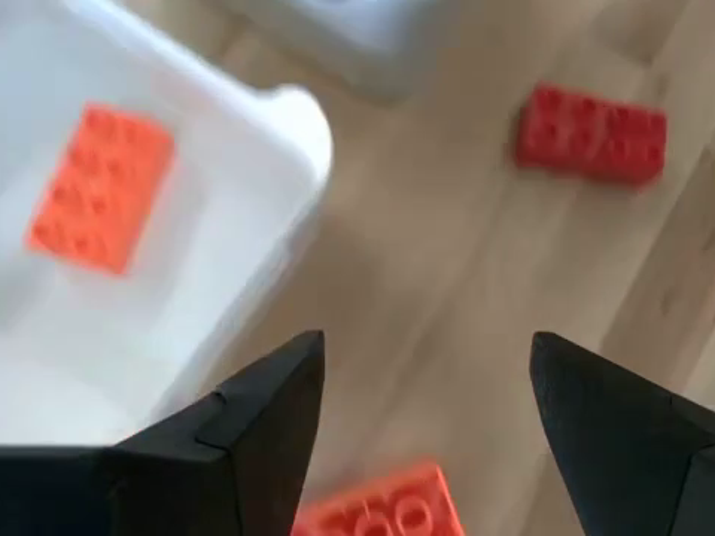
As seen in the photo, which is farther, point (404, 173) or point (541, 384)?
point (404, 173)

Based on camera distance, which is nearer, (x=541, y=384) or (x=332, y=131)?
(x=541, y=384)

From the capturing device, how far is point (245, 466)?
0.061 metres

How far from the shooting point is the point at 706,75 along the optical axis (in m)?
0.232

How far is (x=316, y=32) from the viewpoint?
0.197 m

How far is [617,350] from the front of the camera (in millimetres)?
210

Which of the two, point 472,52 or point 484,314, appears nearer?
point 484,314

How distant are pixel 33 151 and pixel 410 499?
216 mm

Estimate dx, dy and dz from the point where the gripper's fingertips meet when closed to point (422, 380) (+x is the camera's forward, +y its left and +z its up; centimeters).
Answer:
(10.0, -1.0, -2.9)

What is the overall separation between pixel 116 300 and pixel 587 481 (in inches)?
7.63

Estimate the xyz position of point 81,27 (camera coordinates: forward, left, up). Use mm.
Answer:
(226, 124, 109)

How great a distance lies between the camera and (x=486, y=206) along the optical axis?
0.221 m

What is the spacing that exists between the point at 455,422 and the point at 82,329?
6.38 inches

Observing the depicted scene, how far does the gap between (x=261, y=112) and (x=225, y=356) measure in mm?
102

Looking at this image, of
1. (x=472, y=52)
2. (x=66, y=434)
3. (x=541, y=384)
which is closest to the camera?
(x=541, y=384)

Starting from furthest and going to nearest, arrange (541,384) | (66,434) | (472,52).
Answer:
(472,52) → (66,434) → (541,384)

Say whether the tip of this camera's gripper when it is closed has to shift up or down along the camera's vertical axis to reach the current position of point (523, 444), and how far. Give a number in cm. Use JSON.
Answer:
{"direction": "down", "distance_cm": 5.7}

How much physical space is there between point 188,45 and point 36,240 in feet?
0.366

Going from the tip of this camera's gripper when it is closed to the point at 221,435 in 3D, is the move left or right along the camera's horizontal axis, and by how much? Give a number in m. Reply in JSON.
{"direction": "left", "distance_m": 0.035}

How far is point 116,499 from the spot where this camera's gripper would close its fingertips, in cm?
8.0

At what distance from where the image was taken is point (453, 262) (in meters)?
0.217

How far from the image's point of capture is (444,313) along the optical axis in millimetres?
213

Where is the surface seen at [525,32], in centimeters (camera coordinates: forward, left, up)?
(23.5, -8.4, 11.8)

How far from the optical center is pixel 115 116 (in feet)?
0.656

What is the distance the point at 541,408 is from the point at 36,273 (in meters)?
0.209

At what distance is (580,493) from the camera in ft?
0.272

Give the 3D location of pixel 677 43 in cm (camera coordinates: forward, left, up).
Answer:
(23.5, -16.4, 11.5)
